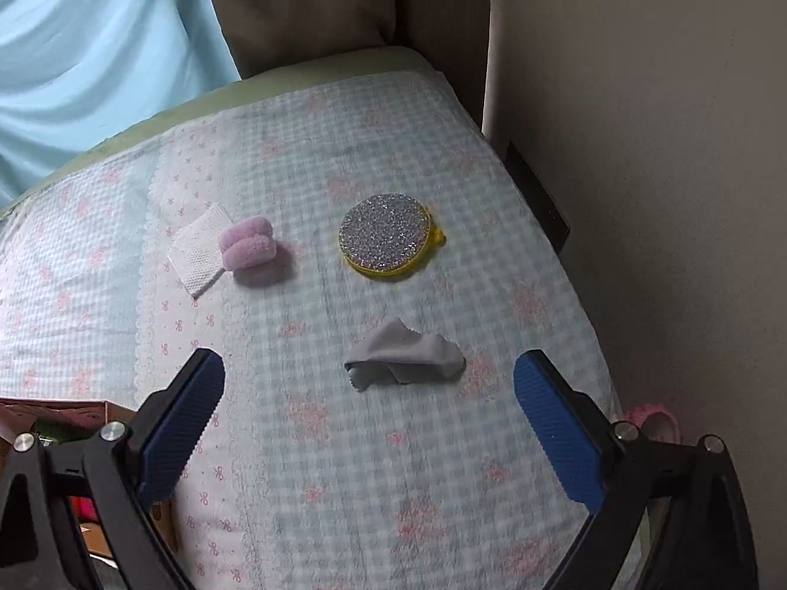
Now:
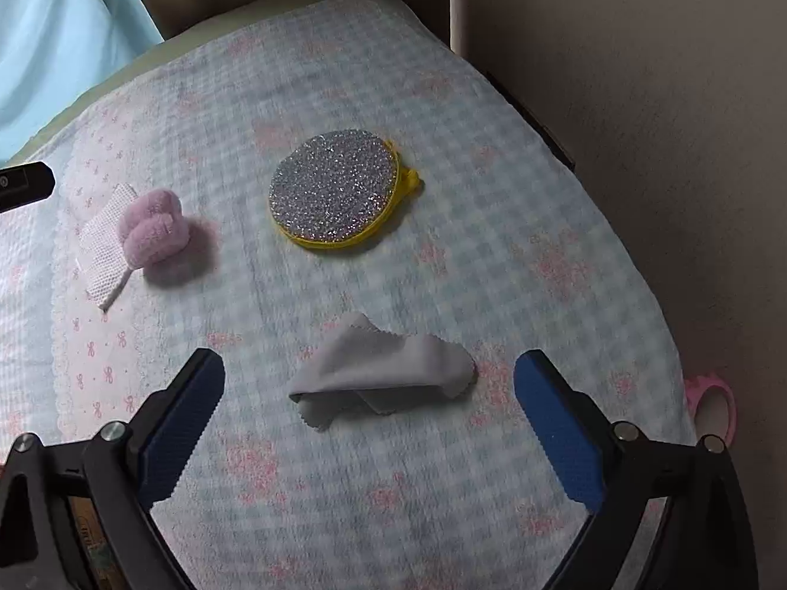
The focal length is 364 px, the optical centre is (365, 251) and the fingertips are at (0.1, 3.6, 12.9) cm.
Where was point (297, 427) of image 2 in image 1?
[344, 388]
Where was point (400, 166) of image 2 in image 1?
[431, 225]
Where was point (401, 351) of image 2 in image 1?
[419, 343]
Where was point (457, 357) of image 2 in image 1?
[453, 352]
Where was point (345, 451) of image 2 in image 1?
[374, 406]
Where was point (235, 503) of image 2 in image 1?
[289, 441]
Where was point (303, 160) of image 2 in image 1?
[365, 212]
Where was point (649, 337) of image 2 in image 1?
[586, 355]
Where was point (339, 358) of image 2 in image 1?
[381, 342]
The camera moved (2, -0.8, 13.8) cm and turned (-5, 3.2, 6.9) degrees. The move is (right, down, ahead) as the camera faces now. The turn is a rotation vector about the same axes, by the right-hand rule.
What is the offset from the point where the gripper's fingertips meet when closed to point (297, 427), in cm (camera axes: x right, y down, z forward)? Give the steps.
Match in image 1: (344, 388)
Lens distortion: too large to triangulate
Depth ≈ 22.1 cm
Right of the camera ≈ -4.5 cm
Down from the camera ≈ 11.8 cm
From the fingertips = (right, down, depth) - fingertips = (-4.5, 11.8, 22.1) - (0.1, 3.6, 12.9) = (-4.6, 8.2, 9.2) cm
Would closing now pinch that exact spot? no
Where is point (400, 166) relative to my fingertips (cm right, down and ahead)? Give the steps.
Match in image 1: (431, 225)
Lens distortion: small
Without the rotation = (431, 225) rotated by (5, -3.2, -6.9) degrees = (405, 187)
Parallax in y = 187 - 166 = 21 px
Pixels from centre = 187 - 251 = -64 px
Depth = (focal length * move down - pixels from centre * move ahead) / parallax = (364 * (-0.8) - (-64) * 13.8) / 21 = (-291.2 - (-883.2)) / 21 = 592 / 21 = 28.2 cm
Right of the camera = (x - centre x) * depth / focal length = (400 - 365) * 28.2 / 364 = 2.7 cm
Down from the camera = (y - centre y) * depth / focal length = (166 - 251) * 28.2 / 364 = -6.6 cm
From the fingertips = (right, down, depth) - fingertips = (2.7, -6.6, 28.2) - (0.1, 3.6, 12.9) = (2.6, -10.2, 15.3) cm
Would closing now pinch that exact spot? no
